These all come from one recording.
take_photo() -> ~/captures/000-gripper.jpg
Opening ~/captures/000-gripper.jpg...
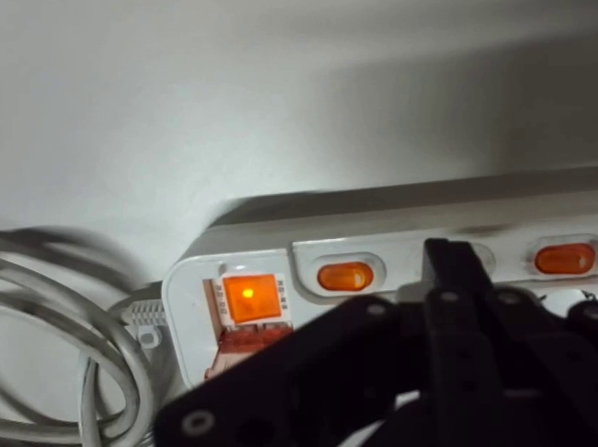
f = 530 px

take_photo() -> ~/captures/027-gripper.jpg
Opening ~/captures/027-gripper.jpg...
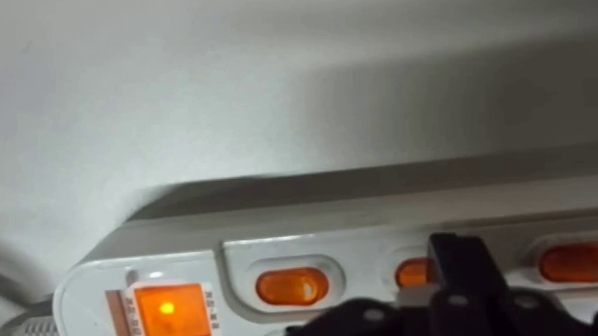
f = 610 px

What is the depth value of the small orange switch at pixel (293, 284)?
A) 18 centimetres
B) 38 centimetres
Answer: A)
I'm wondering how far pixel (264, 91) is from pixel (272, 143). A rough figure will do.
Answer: 2 centimetres.
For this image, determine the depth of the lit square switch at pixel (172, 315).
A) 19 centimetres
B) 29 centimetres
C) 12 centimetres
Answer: A)
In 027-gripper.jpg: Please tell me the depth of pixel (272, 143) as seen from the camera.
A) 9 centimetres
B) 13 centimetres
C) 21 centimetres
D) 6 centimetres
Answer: C)
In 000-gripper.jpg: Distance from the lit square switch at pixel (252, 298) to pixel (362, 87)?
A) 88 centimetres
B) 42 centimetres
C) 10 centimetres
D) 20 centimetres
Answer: C)
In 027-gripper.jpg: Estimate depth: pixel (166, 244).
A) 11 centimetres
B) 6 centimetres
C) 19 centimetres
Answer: C)
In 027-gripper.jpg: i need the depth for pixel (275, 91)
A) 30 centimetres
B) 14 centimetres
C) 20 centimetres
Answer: C)
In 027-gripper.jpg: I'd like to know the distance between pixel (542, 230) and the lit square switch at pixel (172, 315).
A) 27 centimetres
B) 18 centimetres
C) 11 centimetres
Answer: C)
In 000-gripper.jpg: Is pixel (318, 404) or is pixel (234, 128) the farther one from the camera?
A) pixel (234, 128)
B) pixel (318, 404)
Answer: A)
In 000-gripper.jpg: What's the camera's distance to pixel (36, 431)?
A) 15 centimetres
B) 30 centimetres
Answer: B)
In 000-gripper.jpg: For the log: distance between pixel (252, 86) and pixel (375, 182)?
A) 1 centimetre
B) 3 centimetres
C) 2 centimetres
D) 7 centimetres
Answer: D)
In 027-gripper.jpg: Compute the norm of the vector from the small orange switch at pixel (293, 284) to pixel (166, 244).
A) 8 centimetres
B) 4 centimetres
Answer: B)
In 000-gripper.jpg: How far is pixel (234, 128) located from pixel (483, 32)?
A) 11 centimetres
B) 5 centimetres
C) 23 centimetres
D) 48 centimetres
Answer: A)
